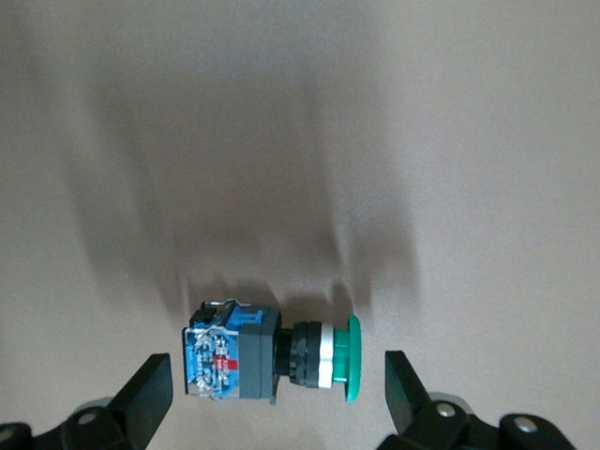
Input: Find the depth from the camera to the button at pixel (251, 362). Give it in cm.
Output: 15.5 cm
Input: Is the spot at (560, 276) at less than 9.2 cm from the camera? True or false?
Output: false
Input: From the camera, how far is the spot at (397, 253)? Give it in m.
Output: 0.173 m
